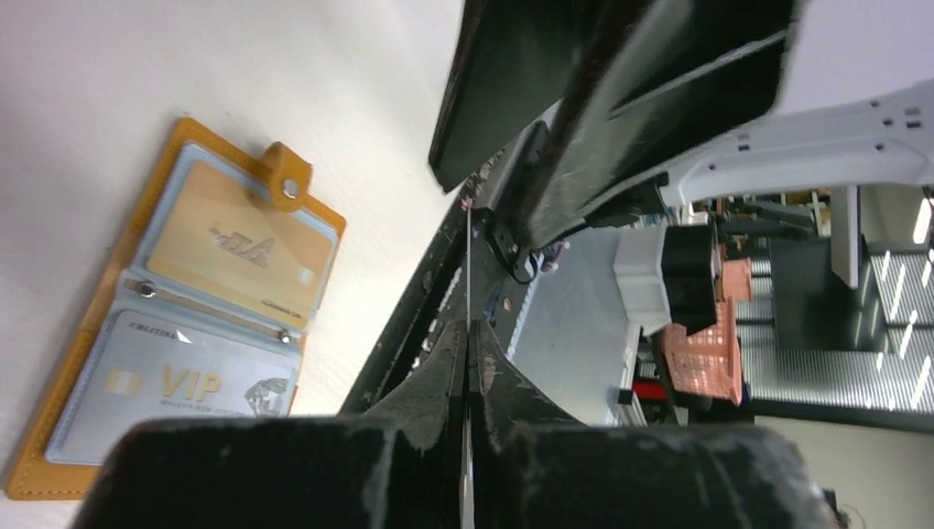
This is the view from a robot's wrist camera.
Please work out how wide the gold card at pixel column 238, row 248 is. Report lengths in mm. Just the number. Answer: 53
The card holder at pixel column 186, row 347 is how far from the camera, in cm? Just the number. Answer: 20.3
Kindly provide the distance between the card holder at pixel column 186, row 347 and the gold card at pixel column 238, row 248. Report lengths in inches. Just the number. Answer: 2.0
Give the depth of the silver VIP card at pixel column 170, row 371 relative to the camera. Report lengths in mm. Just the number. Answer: 197
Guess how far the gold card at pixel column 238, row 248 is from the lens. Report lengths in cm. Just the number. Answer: 22.4
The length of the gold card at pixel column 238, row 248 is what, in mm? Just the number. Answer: 85
